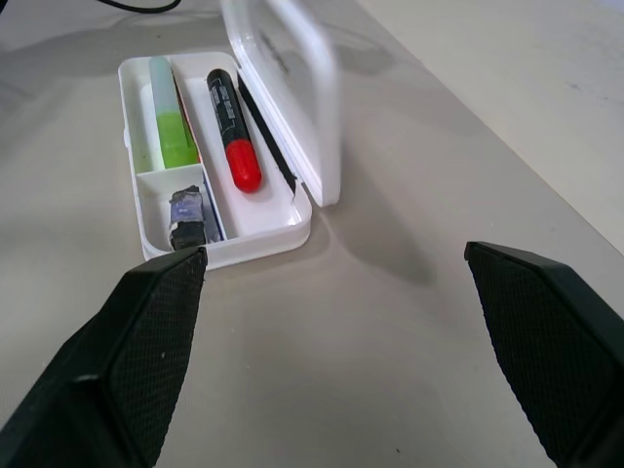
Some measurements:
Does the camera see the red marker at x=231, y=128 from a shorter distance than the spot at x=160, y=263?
Nope.
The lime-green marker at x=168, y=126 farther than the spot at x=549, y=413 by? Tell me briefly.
167 millimetres more distance.
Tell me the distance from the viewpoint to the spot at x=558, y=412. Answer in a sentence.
It's about 66 millimetres away.
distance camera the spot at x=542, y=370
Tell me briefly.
Looks like 70 millimetres.
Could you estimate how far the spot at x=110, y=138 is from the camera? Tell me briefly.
262 millimetres.
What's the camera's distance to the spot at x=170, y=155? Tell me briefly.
Somewhere near 228 millimetres.
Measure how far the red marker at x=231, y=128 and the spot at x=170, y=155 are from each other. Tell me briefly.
Looks like 43 millimetres.
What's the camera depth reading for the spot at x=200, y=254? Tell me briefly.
Depth: 97 millimetres.
